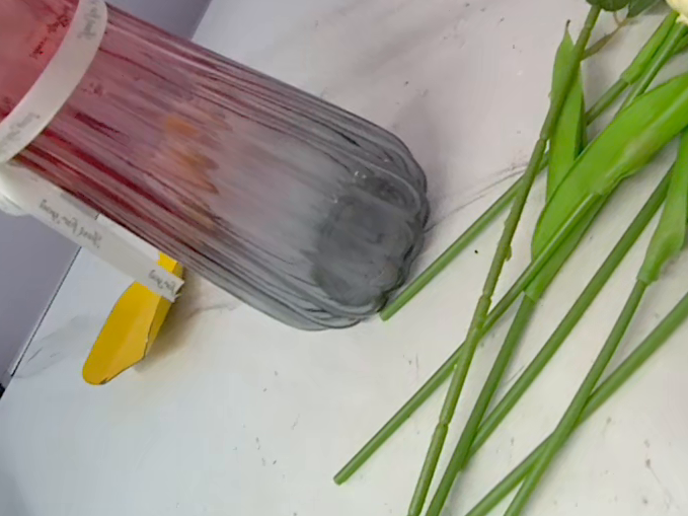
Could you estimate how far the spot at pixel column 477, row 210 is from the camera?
approx. 33.2 cm
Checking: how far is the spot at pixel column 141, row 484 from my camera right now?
approx. 46.8 cm
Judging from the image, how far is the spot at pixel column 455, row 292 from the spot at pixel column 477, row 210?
approx. 4.0 cm
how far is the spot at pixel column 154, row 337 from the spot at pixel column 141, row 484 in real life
approx. 8.0 cm
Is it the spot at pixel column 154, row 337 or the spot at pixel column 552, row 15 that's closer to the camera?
the spot at pixel column 552, row 15
